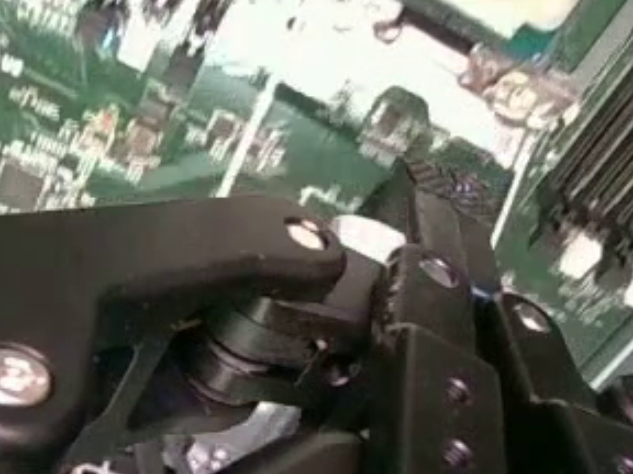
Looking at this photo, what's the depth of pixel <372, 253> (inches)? I'd estimate 5.2 inches.
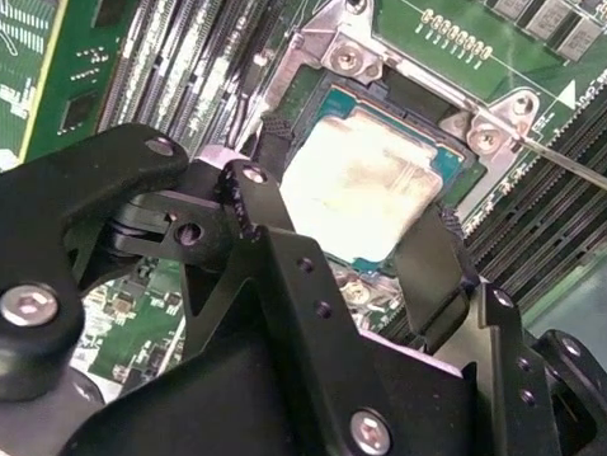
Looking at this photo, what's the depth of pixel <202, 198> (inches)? I'd estimate 4.3 inches.
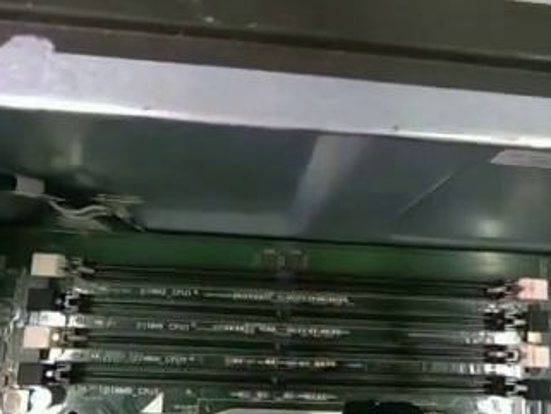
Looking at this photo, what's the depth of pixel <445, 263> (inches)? I'd estimate 8.8 inches.
